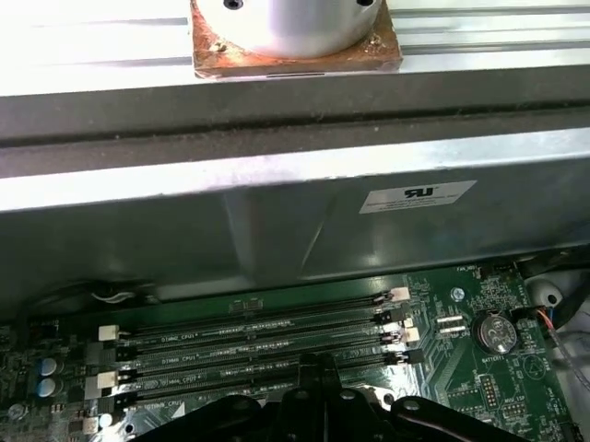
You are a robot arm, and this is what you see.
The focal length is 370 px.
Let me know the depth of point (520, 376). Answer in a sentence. The depth of point (520, 376) is 19.5 cm.
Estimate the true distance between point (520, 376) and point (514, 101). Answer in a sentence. As the crow flies, point (520, 376) to point (514, 101) is 18.7 cm.
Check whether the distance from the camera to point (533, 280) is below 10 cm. no
